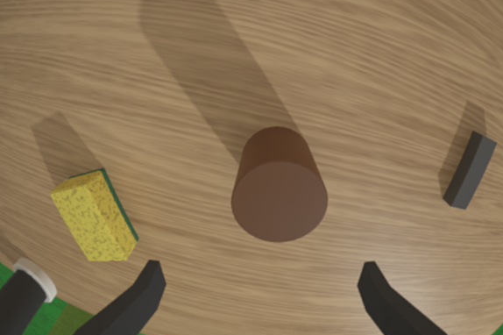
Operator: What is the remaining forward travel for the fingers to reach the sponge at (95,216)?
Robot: Roughly 0.081 metres.
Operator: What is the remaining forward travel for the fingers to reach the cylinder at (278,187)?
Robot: Roughly 0.044 metres.
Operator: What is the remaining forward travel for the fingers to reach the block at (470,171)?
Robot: Roughly 0.094 metres.
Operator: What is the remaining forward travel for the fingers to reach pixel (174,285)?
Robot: Roughly 0.116 metres.
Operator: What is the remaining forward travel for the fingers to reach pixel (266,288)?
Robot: Roughly 0.114 metres.
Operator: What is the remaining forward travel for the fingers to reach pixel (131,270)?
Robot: Roughly 0.117 metres.
